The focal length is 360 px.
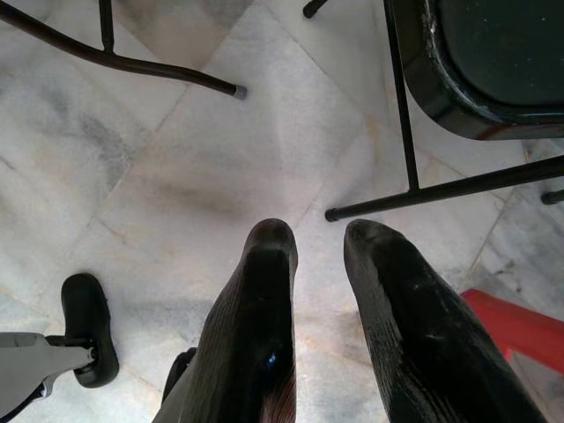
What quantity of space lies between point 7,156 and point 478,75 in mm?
769

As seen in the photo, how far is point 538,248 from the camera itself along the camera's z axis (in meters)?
0.69

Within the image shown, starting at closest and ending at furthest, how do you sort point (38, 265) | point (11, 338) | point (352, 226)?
point (352, 226)
point (11, 338)
point (38, 265)

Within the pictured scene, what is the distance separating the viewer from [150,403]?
2.055ft

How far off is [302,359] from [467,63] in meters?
0.55

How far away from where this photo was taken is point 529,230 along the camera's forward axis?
2.272 feet

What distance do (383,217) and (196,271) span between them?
36.3 cm

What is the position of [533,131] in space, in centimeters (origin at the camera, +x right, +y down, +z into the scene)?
(20.9, -6.4, 29.5)

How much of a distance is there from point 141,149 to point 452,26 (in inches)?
22.16

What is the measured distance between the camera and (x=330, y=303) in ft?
2.16

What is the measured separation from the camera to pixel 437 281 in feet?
0.24

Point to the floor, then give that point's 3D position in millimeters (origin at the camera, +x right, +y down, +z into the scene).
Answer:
[203, 159], at (-150, -91, 671)

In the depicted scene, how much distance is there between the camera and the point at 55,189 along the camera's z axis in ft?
2.15

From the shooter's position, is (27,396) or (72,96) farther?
(72,96)

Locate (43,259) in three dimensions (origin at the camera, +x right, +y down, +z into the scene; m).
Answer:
(-0.435, 0.093, 0.643)

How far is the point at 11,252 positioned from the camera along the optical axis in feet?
2.11

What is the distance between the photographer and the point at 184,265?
25.65 inches

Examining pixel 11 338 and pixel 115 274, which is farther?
pixel 115 274
